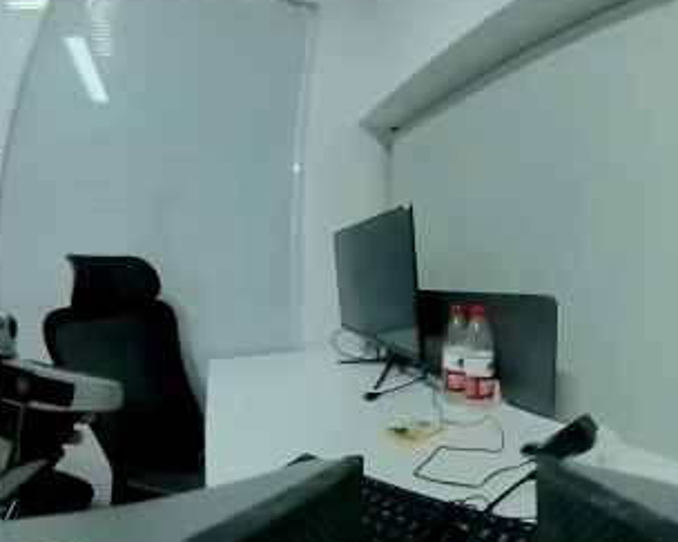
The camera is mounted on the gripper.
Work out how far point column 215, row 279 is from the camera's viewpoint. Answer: 130 centimeters.
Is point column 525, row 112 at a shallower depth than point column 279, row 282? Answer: Yep.
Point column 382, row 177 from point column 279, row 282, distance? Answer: 64 centimeters.
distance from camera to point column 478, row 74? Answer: 97 centimeters.
